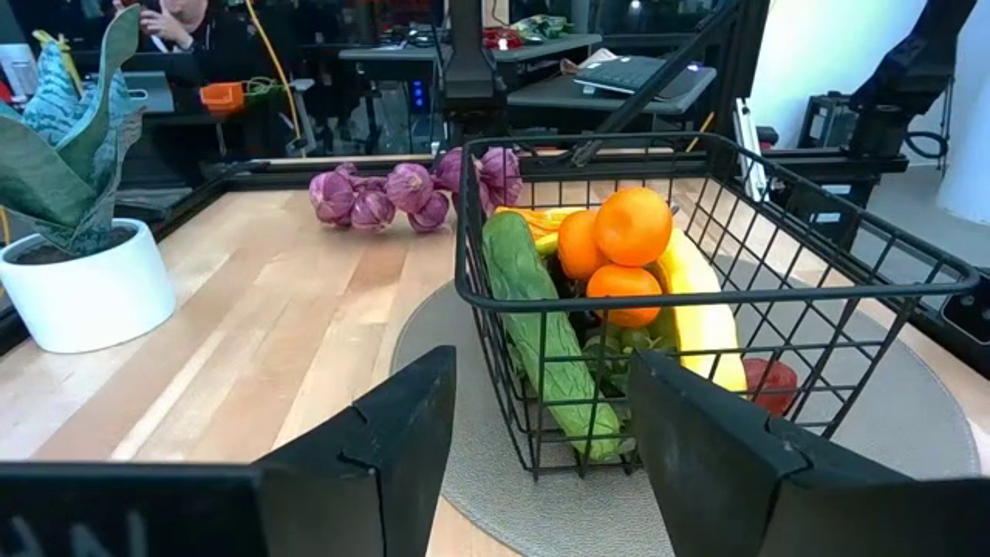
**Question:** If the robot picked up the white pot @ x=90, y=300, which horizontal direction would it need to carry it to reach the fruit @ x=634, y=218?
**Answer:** right

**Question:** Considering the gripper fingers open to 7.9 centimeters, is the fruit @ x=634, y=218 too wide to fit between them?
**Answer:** No

